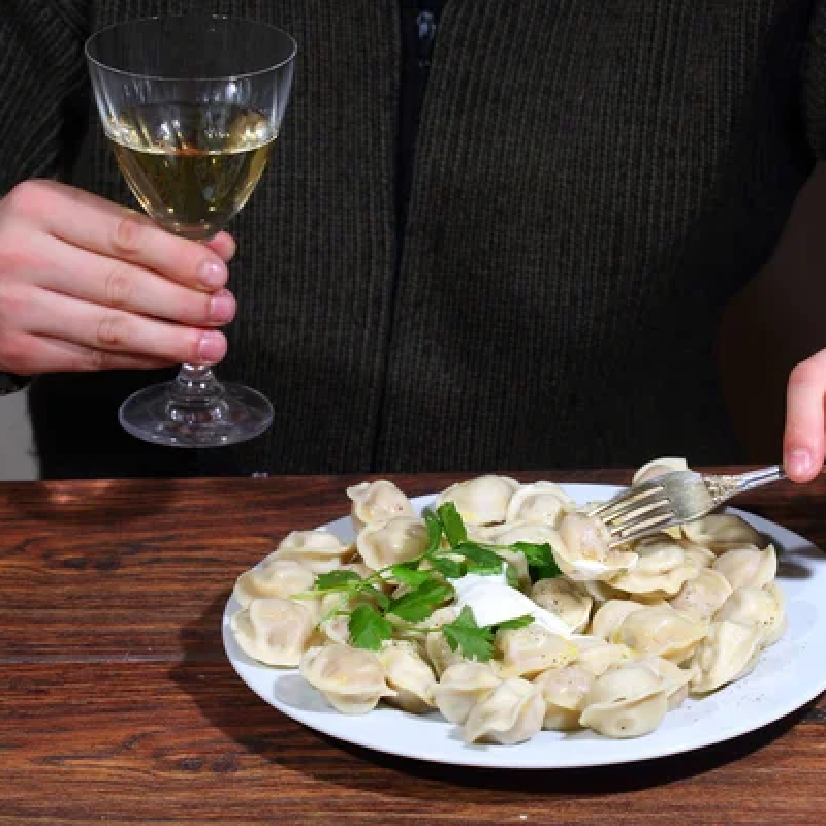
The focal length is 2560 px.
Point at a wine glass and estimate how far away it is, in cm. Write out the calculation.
Position in the image: (193, 172)
Edge pixels: (193, 15), (197, 445)
Span in the image = sqrt((197 - 193)**2 + (445 - 15)**2) = 430 px
True span ~ 19.5 cm
Depth = focal length * true span / span in the image = 2560 * 19.5 / 430 = 116.1 cm
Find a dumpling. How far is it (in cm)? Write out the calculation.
Position in the image: (659, 632)
Edge pixels: (616, 630), (703, 637)
Span in the image = sqrt((703 - 616)**2 + (637 - 630)**2) = 87 px
True span ~ 3.4 cm
Depth = focal length * true span / span in the image = 2560 * 3.4 / 87 = 100.0 cm
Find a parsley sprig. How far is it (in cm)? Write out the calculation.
Position in the image: (430, 587)
Edge pixels: (296, 597), (552, 558)
Span in the image = sqrt((552 - 296)**2 + (597 - 558)**2) = 259 px
True span ~ 10.2 cm
Depth = focal length * true span / span in the image = 2560 * 10.2 / 259 = 100.8 cm
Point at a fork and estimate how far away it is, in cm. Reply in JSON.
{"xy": [694, 494], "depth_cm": 107.9}
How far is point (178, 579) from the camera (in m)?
1.134
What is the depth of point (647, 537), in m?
1.057
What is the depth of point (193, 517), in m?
1.200
